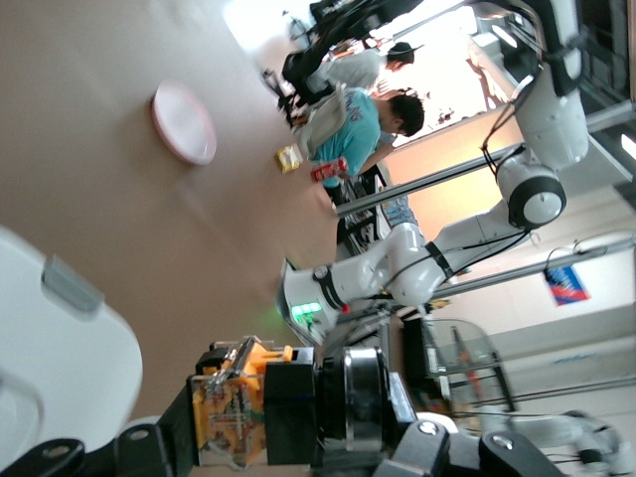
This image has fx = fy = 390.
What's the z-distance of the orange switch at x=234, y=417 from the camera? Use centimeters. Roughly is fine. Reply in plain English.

In this image, the depth of the orange switch at x=234, y=417 is roughly 12 cm.

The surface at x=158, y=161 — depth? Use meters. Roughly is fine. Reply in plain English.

The depth of the surface at x=158, y=161 is 0.78 m.

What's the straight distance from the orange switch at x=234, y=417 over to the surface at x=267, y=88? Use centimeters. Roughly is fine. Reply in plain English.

The vector from the orange switch at x=234, y=417 to the surface at x=267, y=88 has a length of 148 cm.

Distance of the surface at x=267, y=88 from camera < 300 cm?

yes

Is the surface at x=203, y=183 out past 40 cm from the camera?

yes

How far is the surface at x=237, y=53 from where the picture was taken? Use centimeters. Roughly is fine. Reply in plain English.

From the viewpoint of this photo, the surface at x=237, y=53 is 130 cm away.

